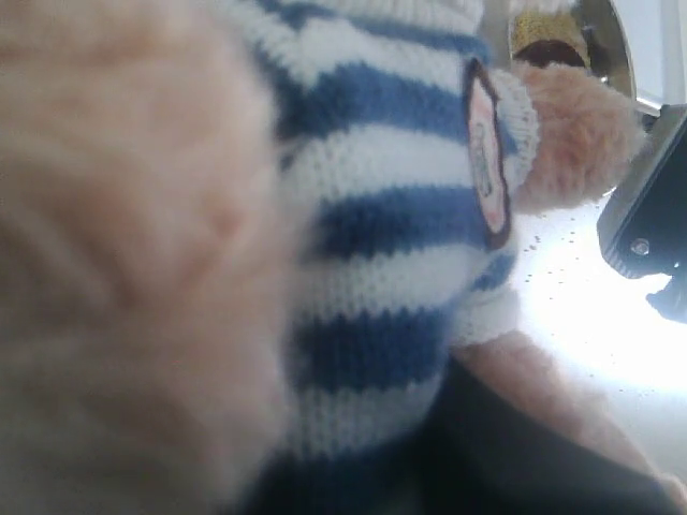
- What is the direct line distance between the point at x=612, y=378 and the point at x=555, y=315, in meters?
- It's about 0.095 m.
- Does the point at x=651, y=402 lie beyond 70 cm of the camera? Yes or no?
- No
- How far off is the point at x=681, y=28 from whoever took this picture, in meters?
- Roughly 0.604 m.
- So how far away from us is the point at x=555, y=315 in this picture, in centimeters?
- About 38.6 cm.
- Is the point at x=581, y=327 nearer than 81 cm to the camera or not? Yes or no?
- Yes
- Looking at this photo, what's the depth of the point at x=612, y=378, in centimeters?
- The camera is 42.9 cm from the point at x=612, y=378.
